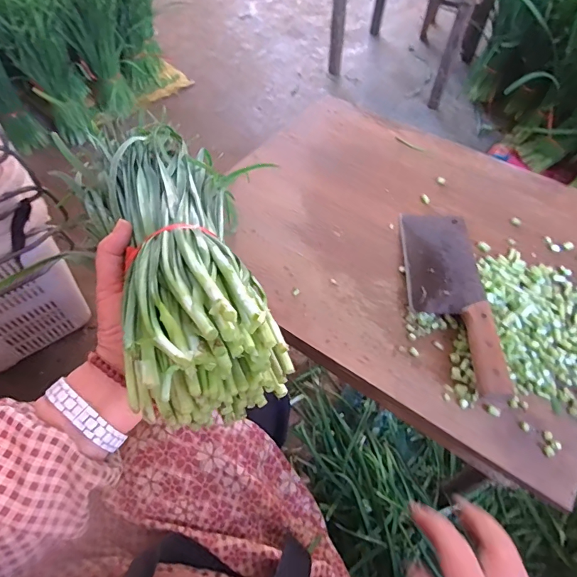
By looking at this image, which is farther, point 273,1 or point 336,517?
point 273,1

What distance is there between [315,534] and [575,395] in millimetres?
326

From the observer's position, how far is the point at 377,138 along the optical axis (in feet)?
2.305

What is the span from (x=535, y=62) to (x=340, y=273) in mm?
1086

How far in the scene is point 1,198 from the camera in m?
0.593

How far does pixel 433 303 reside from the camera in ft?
1.647

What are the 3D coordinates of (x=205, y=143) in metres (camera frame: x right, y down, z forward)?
(-0.264, -0.459, 1.281)

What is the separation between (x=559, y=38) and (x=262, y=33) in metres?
1.033

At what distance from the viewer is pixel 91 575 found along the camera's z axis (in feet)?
1.049

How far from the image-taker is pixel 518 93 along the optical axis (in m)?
1.274

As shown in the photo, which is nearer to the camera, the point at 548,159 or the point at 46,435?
the point at 46,435

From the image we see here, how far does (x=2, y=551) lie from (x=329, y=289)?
0.397 meters

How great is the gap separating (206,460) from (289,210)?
36.5cm

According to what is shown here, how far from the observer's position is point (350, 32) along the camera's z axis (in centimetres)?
164.8

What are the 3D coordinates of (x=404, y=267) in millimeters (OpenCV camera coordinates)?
(155, -28, 541)

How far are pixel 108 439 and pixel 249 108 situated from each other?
1294 mm

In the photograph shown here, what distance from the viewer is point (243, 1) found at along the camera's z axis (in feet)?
5.625

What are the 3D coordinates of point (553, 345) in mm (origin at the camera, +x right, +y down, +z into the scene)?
(307, 66, 470)

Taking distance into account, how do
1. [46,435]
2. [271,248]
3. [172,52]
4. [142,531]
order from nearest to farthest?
[46,435] → [142,531] → [271,248] → [172,52]

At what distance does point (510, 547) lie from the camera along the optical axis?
0.269 metres

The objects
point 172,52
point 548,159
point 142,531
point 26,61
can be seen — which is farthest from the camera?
point 172,52

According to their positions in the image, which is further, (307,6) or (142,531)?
(307,6)

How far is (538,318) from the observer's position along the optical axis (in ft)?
1.607
